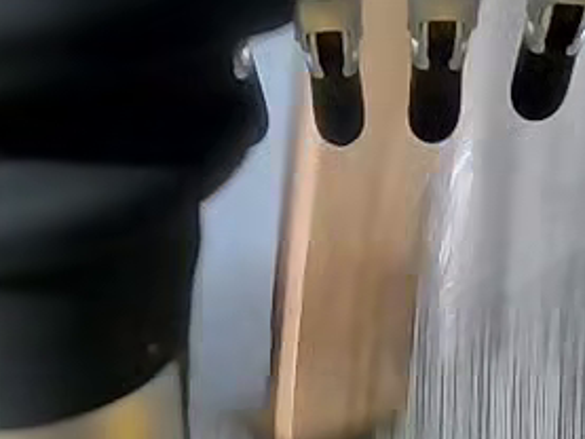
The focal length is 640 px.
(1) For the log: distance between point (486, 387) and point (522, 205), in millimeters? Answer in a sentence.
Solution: The segment joining point (486, 387) and point (522, 205) has a length of 183 mm.
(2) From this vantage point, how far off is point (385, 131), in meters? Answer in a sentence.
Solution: From the viewpoint of this photo, point (385, 131) is 0.555 m away.
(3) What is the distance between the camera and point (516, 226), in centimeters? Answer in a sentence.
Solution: From the lens, point (516, 226) is about 59.0 cm away.
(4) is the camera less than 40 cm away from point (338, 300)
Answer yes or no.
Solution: no
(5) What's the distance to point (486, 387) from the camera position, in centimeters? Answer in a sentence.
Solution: The depth of point (486, 387) is 60.7 cm.
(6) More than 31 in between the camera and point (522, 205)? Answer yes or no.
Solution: no
